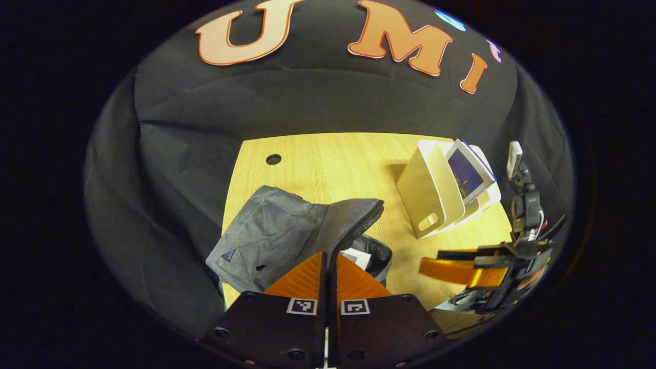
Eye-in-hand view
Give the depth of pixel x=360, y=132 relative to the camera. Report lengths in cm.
Approx. 68.3 cm.
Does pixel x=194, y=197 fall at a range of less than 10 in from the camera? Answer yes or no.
No.
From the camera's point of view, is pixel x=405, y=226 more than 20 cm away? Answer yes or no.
Yes.
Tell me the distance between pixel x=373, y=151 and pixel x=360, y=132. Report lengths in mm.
Approx. 138 mm.
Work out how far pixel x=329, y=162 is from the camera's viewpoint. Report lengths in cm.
Approx. 56.7 cm.
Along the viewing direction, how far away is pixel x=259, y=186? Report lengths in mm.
Approx. 488 mm.
